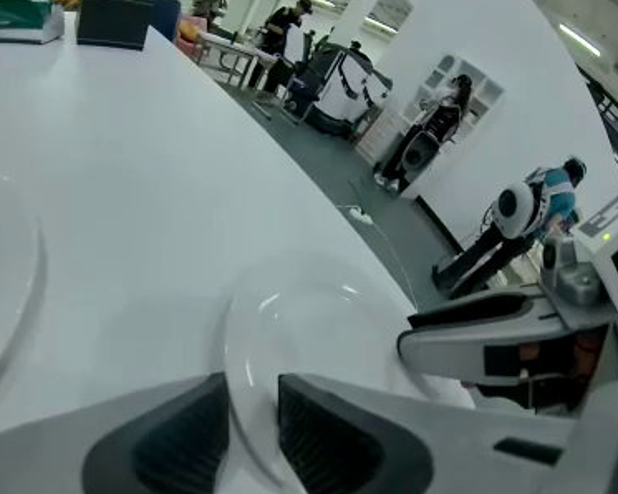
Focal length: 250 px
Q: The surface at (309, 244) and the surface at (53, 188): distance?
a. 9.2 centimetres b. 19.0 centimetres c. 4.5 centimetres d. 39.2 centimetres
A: b
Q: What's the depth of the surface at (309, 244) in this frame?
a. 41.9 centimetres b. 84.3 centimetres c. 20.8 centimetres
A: c
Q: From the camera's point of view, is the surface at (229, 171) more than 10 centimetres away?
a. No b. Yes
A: b
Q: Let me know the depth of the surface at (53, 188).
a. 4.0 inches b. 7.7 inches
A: a
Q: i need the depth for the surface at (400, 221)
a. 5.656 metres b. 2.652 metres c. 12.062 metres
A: b
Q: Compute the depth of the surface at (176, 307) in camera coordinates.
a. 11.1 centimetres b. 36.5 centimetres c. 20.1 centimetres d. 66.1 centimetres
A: a
